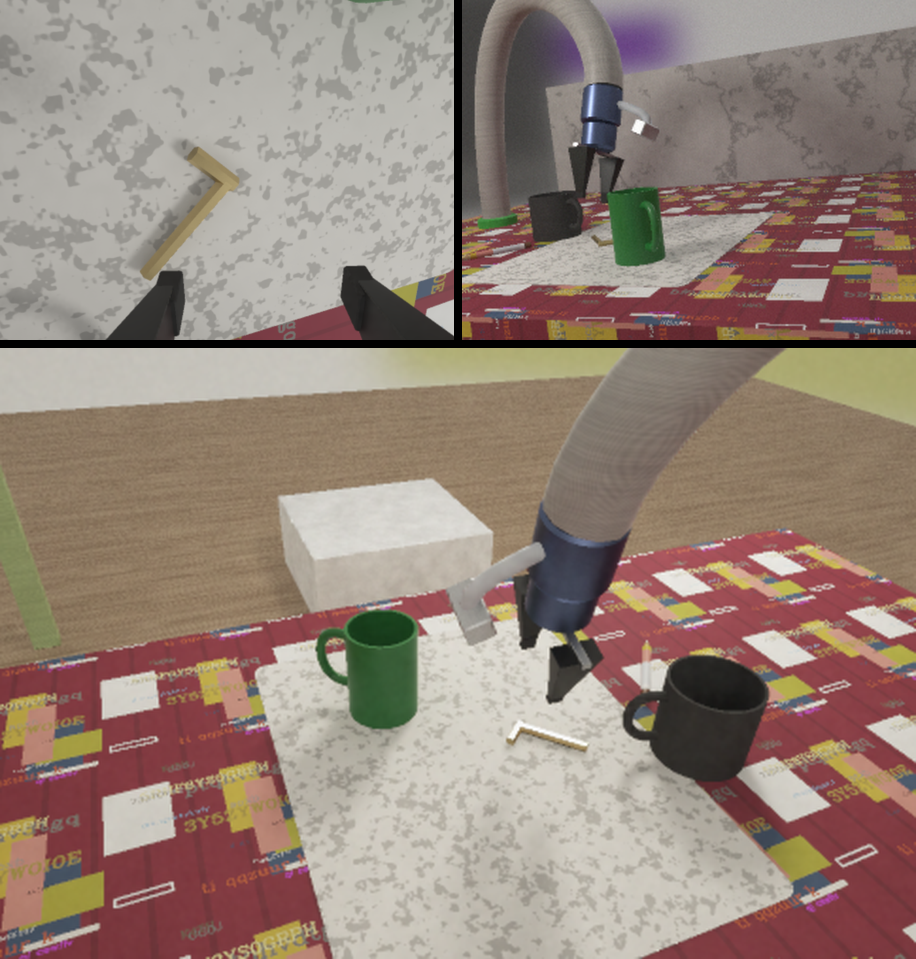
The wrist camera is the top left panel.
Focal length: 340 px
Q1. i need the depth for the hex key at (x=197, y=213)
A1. 17.9 centimetres

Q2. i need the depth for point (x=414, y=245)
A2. 24.9 centimetres

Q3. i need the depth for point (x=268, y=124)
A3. 18.2 centimetres

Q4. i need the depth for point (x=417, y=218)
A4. 23.9 centimetres

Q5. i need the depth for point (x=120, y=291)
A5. 19.2 centimetres

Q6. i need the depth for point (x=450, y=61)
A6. 20.0 centimetres

